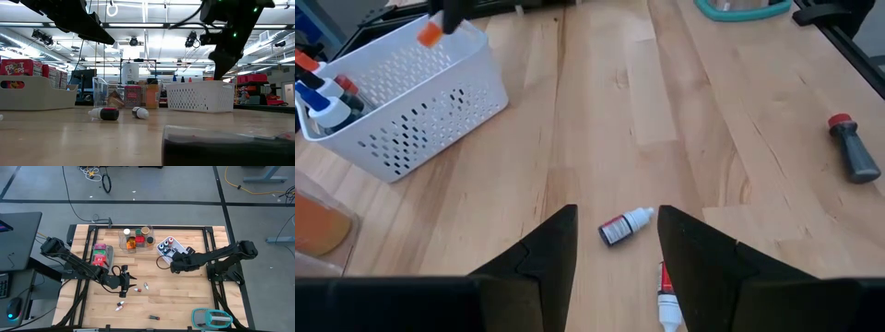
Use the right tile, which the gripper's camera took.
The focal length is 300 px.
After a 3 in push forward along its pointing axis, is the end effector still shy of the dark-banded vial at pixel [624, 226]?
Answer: yes
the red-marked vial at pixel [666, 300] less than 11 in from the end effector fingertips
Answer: yes
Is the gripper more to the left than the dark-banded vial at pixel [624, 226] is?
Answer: yes
